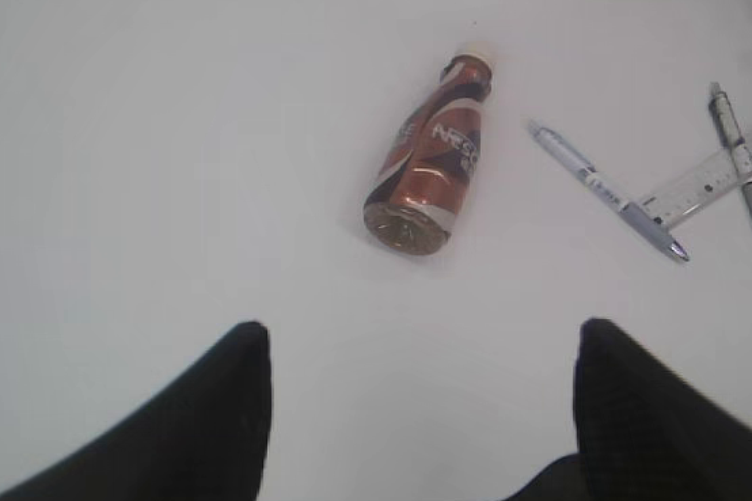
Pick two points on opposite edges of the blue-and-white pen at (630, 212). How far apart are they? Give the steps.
Real size ≈ 14.9 cm
Edge pixels: (530, 122), (686, 262)
Apparent size = √((686 − 530)² + (262 − 122)²) = 210 px
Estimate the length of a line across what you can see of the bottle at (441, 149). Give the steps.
Real size ≈ 5.5 cm
Edge pixels: (399, 129), (475, 165)
Apparent size = √((475 − 399)² + (165 − 129)²) = 84 px
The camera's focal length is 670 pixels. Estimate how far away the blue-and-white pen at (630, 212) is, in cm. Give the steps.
Depth = focal length × real size ÷ apparent size = 670 × 14.9 ÷ 210 = 47.5 cm
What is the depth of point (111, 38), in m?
0.489
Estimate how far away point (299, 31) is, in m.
0.518
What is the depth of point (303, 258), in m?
0.433
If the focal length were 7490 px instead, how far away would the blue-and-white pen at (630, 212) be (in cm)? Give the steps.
Depth = focal length × real size ÷ apparent size = 7490 × 14.9 ÷ 210 = 531.4 cm
